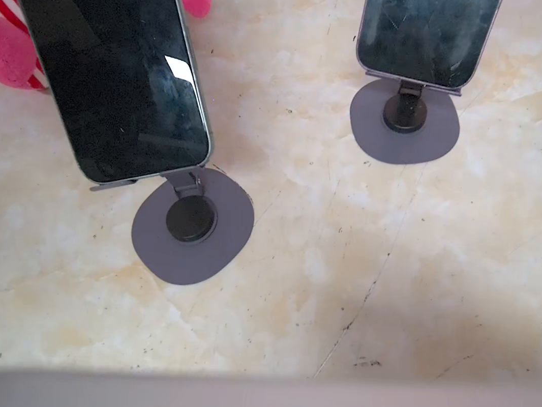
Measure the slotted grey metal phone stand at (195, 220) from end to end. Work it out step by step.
True size ≈ 8.4 cm
Endpoints: (155, 275), (228, 177)
Size in pixels = √((228 - 155)² + (275 - 177)²) = 122 px
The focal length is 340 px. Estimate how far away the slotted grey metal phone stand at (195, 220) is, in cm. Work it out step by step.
Distance from the camera = focal length · true size / size in pixels = 340 · 8.4 / 122 = 23.4 cm
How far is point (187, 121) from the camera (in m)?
0.171
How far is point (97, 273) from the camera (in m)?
0.234
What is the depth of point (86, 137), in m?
0.172
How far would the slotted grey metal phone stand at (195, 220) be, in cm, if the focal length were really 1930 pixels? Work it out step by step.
Distance from the camera = focal length · true size / size in pixels = 1930 · 8.4 / 122 = 132.9 cm
